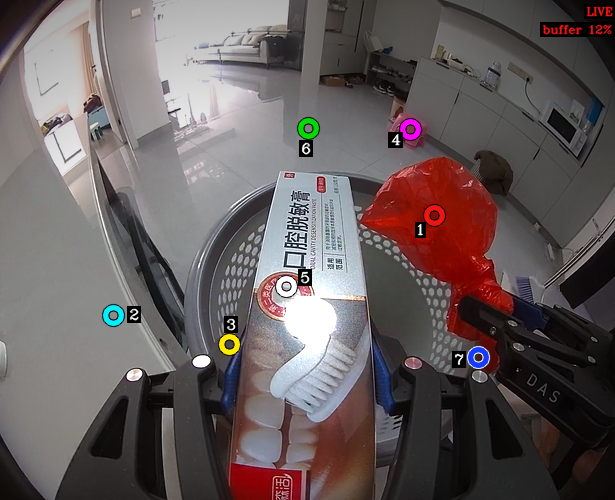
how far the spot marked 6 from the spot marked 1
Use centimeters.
My estimate is 195.5 centimetres.
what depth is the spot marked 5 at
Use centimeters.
The spot marked 5 sits about 10.4 centimetres away.
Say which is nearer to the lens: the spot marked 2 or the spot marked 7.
the spot marked 2
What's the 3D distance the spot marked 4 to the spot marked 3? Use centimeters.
Close to 215.9 centimetres.
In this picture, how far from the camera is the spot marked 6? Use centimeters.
I'd estimate 178.2 centimetres.
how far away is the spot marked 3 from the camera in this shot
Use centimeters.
8.7 centimetres.
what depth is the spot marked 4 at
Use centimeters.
I'd estimate 168.1 centimetres.
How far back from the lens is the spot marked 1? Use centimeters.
Close to 13.8 centimetres.
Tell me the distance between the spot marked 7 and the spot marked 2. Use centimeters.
It comes to 27.9 centimetres.
